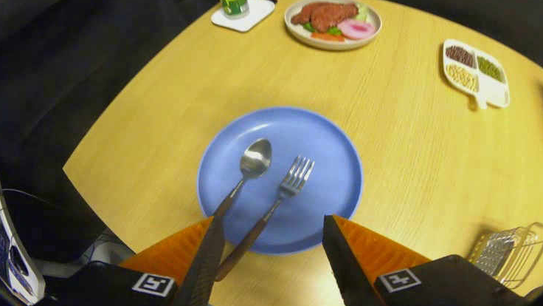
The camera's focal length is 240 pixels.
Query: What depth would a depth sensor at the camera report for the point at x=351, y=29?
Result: 40.3 cm
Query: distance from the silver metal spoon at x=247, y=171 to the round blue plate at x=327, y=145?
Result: 11.0 cm
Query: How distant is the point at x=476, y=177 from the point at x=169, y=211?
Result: 44.8 cm
